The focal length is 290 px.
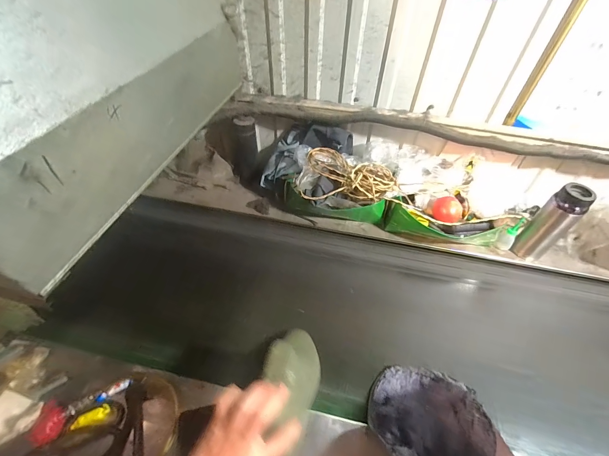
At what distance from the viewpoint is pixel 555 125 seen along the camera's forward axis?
28.53 inches

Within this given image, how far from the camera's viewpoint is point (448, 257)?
884mm

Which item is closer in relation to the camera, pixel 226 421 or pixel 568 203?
pixel 226 421

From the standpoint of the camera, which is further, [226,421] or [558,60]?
[558,60]

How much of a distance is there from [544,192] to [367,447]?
2.836ft

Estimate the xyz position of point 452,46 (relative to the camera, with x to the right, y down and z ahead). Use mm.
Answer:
(342, -420, 660)

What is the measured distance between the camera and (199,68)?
1.645 feet

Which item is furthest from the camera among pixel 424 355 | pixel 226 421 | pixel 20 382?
pixel 424 355

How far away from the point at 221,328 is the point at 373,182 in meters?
0.57

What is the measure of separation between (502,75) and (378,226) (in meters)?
0.49

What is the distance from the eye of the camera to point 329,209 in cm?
83.2

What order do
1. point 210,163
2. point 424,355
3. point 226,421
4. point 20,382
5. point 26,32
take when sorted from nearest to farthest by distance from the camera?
point 26,32 → point 226,421 → point 20,382 → point 424,355 → point 210,163

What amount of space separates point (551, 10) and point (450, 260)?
0.62m

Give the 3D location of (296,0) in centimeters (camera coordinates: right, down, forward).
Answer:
(-1.7, -52.8, 66.3)

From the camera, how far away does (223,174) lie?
40.22 inches

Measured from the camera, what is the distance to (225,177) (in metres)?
1.02

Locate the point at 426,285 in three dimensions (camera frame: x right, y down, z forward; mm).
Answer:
(384, 181, 895)

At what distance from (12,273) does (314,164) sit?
683 mm

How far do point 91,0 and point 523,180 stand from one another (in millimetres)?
1050

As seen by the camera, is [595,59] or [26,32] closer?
[26,32]

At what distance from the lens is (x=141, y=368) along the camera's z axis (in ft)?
2.00

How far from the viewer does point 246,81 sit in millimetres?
830

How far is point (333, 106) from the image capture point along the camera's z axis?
81.1 centimetres
